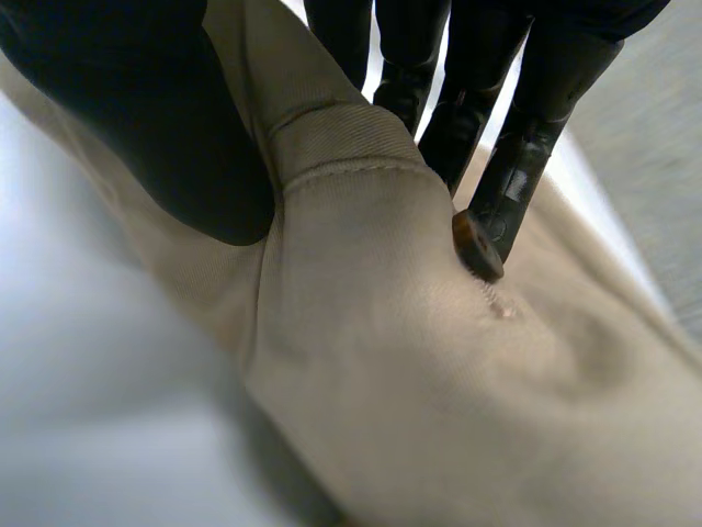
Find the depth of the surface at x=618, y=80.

724 mm

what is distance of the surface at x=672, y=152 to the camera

640 mm

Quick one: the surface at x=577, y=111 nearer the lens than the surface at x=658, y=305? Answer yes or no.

no

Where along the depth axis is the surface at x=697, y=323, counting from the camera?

577 mm

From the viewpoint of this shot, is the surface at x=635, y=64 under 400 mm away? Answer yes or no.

no

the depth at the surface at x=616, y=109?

716 mm

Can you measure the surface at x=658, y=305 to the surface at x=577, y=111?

371 mm

